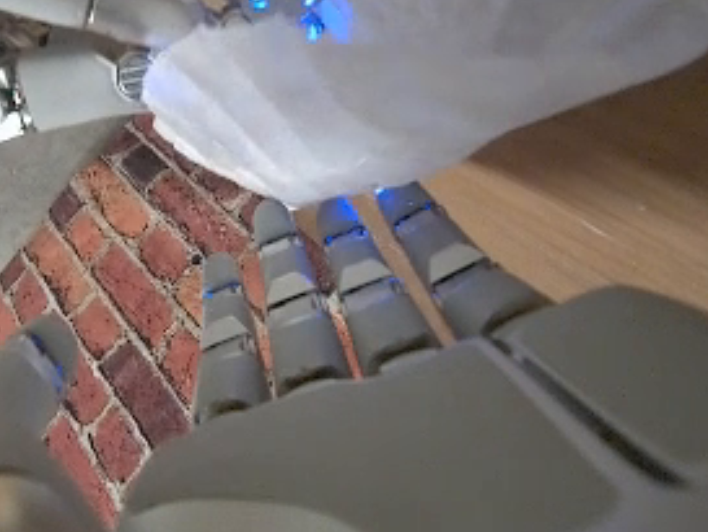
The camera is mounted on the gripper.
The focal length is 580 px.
<question>Checking: how far is the surface at (102,128) from my camera right now?</question>
<answer>95.1 centimetres.</answer>
<question>Checking: how far is the surface at (545,374) from my camera right now?</question>
<answer>7.2 centimetres.</answer>
<question>Checking: how far is the surface at (488,219) from my camera right now?</question>
<answer>23.3 centimetres.</answer>
